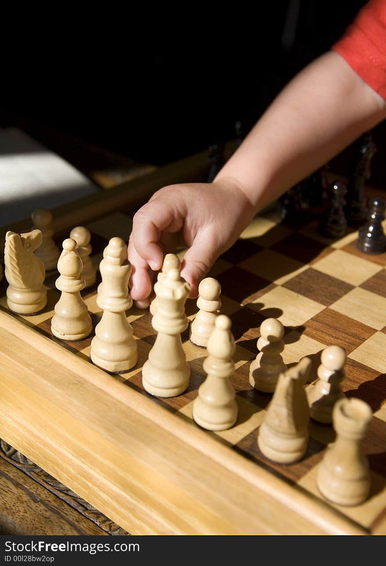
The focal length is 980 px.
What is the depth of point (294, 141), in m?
0.659
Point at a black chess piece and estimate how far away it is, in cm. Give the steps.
Position in the image: (359, 180)
Endpoints: (351, 224), (367, 133)
Span in the image = √((367 - 351)² + (224 - 133)²) = 92 px
Actual span ≈ 6.8 cm
Distance = focal length × actual span / span in the image = 980 × 6.8 / 92 = 72.4 cm
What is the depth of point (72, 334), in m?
0.552
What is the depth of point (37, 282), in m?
0.575
